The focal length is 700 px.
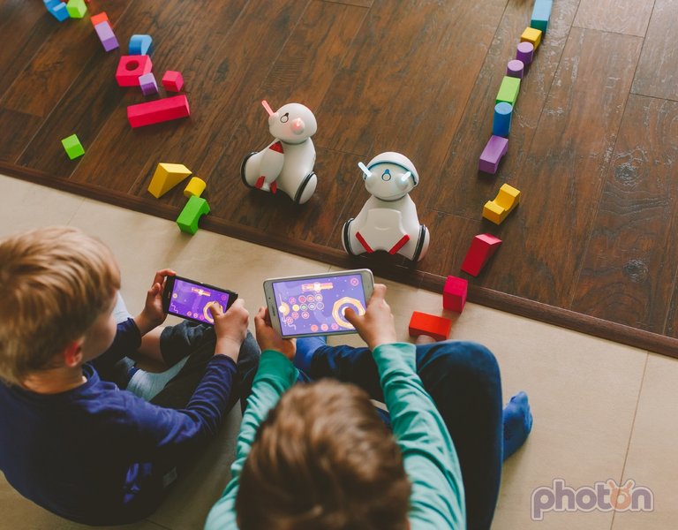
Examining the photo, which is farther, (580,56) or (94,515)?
(580,56)

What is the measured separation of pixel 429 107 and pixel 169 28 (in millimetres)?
793

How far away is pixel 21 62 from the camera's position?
1.99m

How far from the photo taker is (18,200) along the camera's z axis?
176 centimetres

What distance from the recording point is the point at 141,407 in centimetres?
102

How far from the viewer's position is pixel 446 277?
59.1 inches

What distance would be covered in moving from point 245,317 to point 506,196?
644mm

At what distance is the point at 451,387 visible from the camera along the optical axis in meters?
1.05

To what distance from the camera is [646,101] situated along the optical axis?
1655mm

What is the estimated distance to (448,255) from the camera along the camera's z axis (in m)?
1.52

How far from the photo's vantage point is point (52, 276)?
88 centimetres

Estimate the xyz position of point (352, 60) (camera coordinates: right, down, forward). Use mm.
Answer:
(36, -533, 1831)

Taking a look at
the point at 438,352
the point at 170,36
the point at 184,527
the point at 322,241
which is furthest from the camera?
the point at 170,36

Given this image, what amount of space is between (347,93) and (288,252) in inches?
18.7

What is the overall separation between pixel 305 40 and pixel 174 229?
0.64 metres

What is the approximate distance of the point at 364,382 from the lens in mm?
1154

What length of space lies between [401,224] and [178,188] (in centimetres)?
59

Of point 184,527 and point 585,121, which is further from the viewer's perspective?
point 585,121

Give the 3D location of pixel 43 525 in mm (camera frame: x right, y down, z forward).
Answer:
(-546, 481, 1299)

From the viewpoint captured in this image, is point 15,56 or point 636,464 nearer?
point 636,464

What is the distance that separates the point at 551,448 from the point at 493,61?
0.97 metres

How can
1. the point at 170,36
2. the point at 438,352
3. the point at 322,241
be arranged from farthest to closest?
the point at 170,36
the point at 322,241
the point at 438,352

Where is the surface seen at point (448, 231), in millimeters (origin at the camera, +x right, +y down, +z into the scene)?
(243, -73, 1552)
